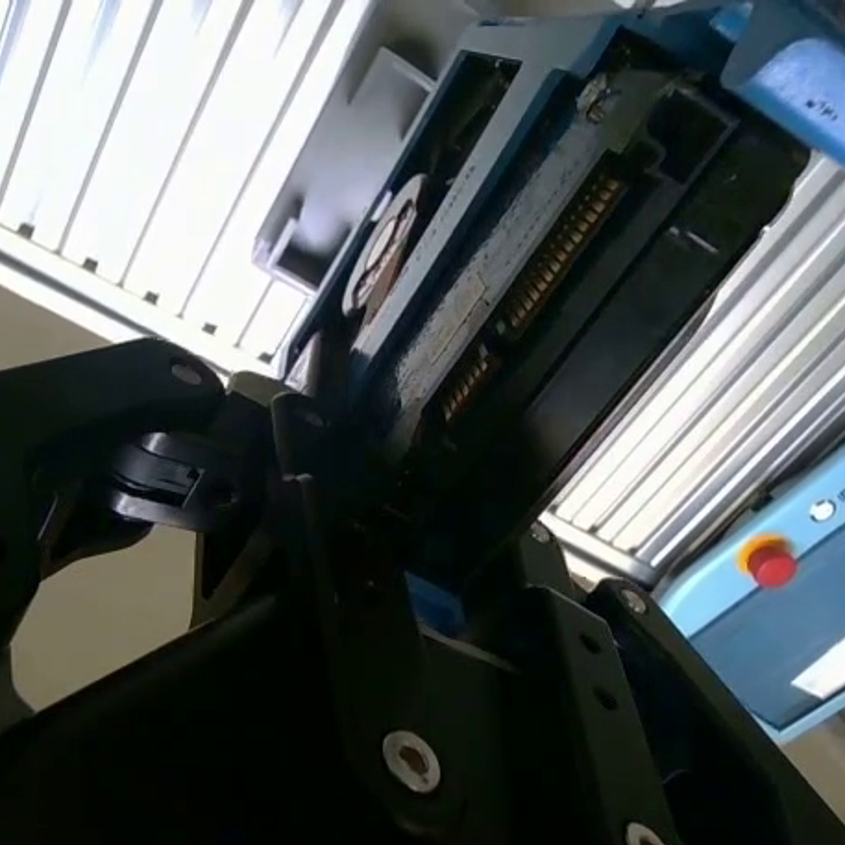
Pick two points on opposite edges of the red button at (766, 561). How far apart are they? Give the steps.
True span ≈ 3.0 cm
Edge pixels: (755, 550), (786, 581)
Span in the image = √((786 − 755)² + (581 − 550)²) = 44 px
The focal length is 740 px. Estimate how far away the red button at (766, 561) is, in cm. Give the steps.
Distance from the camera = focal length × true span / span in the image = 740 × 3.0 / 44 = 50.5 cm
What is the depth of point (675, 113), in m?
0.09
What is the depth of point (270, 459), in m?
0.11
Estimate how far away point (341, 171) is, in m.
0.41
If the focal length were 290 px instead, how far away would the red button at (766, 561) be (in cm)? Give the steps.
Distance from the camera = focal length × true span / span in the image = 290 × 3.0 / 44 = 19.8 cm
